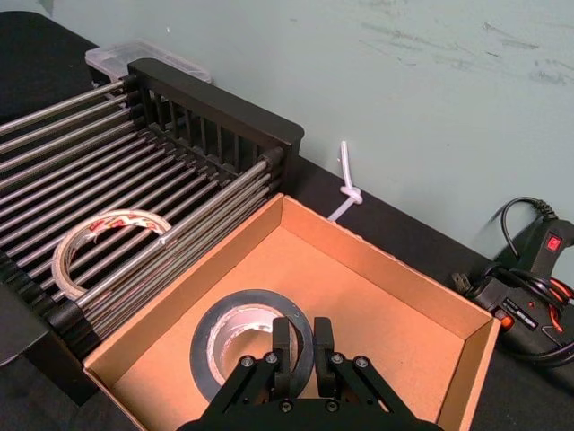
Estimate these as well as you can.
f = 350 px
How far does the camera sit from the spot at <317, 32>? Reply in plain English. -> Estimated at 33.6 cm.
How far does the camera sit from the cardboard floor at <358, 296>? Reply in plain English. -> Estimated at 29.8 cm.
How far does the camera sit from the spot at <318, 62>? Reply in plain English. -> Estimated at 35.1 cm.
